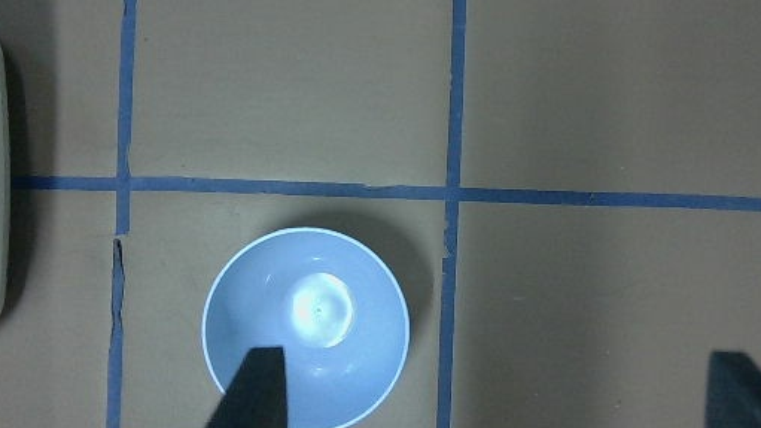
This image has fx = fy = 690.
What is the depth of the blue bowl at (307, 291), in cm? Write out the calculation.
Real span ≈ 13.7 cm
Edge pixels: (220, 273), (395, 381)
Span in the image = √((395 − 220)² + (381 − 273)²) = 206 px
Depth = focal length × real span / span in the image = 690 × 13.7 / 206 = 45.9 cm
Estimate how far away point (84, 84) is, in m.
0.513
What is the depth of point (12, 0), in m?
0.515
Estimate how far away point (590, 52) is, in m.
0.504
